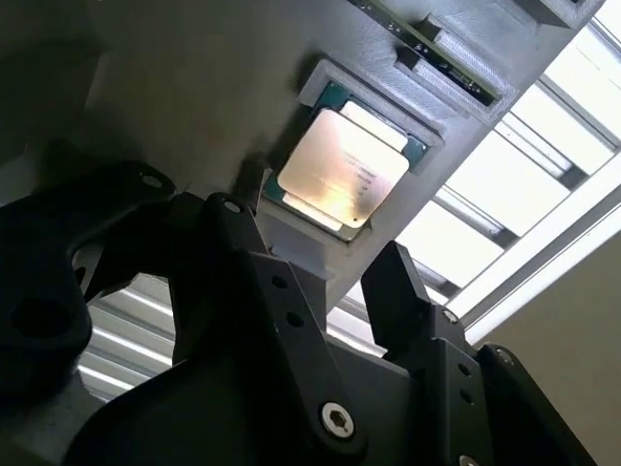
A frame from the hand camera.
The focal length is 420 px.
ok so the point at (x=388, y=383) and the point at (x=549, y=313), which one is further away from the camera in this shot the point at (x=549, y=313)
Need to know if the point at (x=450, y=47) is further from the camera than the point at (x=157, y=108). no
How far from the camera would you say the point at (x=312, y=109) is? approximately 6.5 inches
